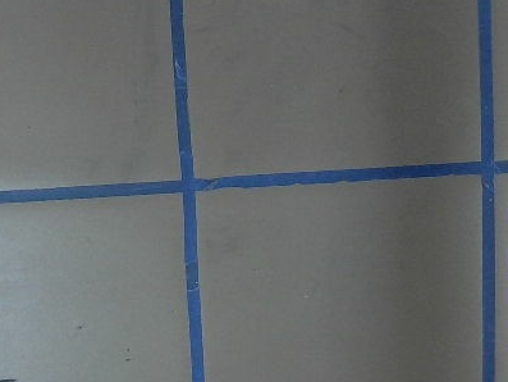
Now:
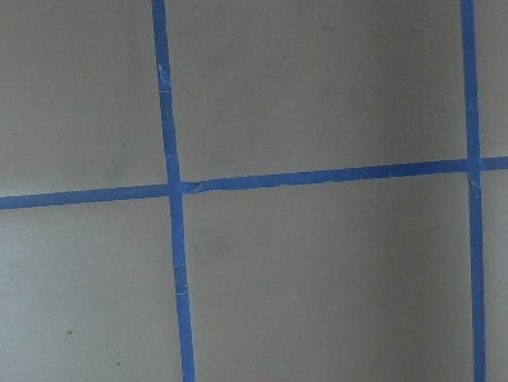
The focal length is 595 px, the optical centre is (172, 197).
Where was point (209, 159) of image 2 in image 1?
[223, 156]
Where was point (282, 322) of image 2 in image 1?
[292, 321]
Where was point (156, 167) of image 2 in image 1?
[170, 163]
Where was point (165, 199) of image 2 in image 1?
[179, 195]
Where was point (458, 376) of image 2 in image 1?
[467, 378]
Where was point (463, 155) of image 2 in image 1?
[478, 158]
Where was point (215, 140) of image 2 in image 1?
[230, 137]
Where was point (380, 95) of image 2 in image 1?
[396, 96]
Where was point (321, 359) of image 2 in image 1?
[331, 359]
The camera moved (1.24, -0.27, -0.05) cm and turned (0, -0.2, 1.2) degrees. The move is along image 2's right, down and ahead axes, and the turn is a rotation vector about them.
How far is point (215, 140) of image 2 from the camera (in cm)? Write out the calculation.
Same point in image 1: (230, 137)
Lens distortion: small
Corrected for the turn = (230, 137) rotated by (0, 0.2, -1.2) degrees = (231, 136)
Disparity in x = 231 - 215 = 16 px
Pixels from centre = 231 - 172 = 59 px
Depth = (focal length * move right - pixels from centre * move ahead) / disparity = (595 * 1.24 - 59 * (-0.05)) / 16 = (737.8 - (-2.95)) / 16 = 740.75 / 16 = 46.3 cm
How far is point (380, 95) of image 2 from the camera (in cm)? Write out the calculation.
Same point in image 1: (396, 96)
Lens distortion: small
Corrected for the turn = (396, 96) rotated by (0, 0.2, -1.2) degrees = (396, 91)
Disparity in x = 396 - 380 = 16 px
Pixels from centre = 396 - 172 = 224 px
Depth = (focal length * move right - pixels from centre * move ahead) / disparity = (595 * 1.24 - 224 * (-0.05)) / 16 = (737.8 - (-11.2)) / 16 = 749 / 16 = 46.8 cm
